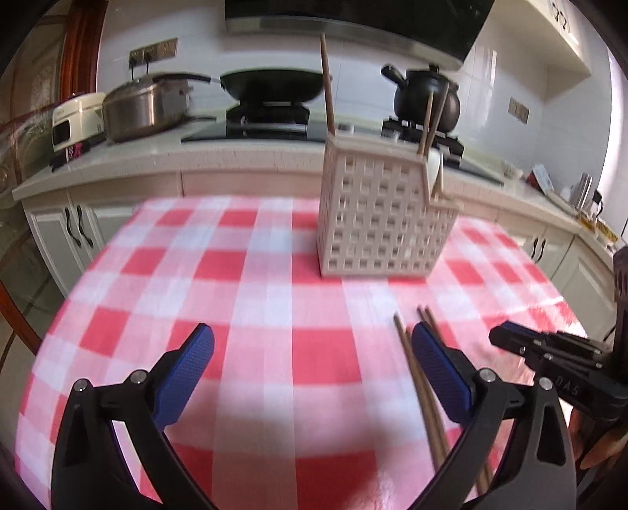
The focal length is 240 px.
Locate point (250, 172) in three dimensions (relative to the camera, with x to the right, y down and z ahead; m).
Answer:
(-0.110, -0.150, 0.397)

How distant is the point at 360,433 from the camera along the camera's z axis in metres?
0.140

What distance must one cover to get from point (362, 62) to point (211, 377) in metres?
1.050

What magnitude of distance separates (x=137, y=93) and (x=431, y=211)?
757mm

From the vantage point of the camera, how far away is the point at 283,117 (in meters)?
0.533

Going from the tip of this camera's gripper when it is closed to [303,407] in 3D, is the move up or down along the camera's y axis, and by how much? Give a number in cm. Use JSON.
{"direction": "down", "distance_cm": 7.6}

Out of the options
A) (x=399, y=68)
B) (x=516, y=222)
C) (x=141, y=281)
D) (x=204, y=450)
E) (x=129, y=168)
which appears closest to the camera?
(x=204, y=450)

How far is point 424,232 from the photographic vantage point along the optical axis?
0.238m

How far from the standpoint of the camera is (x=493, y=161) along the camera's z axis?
93.4cm

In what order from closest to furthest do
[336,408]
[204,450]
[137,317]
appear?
[204,450] → [336,408] → [137,317]

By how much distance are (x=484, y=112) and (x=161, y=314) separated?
137.6 centimetres

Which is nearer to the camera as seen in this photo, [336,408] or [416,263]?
[336,408]

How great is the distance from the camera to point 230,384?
0.162 m

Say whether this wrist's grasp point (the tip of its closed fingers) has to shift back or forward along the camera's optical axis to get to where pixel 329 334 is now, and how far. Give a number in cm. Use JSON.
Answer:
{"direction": "forward", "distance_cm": 8.2}

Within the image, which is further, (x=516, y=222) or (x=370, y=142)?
(x=516, y=222)

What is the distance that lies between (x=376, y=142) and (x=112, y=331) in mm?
354

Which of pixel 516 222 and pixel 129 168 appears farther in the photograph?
pixel 516 222

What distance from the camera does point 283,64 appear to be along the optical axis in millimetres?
701

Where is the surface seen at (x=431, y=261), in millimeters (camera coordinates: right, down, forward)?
(142, 3, 266)

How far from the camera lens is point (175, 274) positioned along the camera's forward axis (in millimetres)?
250

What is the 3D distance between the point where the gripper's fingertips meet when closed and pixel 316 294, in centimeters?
12.2

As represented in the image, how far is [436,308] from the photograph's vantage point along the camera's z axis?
0.248 meters

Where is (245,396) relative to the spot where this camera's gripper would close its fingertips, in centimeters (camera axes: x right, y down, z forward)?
(-5.1, 7.0, 2.5)

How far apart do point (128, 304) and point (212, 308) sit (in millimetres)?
103

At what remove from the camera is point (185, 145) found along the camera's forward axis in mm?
389

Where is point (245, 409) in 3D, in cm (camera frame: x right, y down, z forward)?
(-4.9, 11.1, 14.8)

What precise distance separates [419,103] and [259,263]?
2.008ft
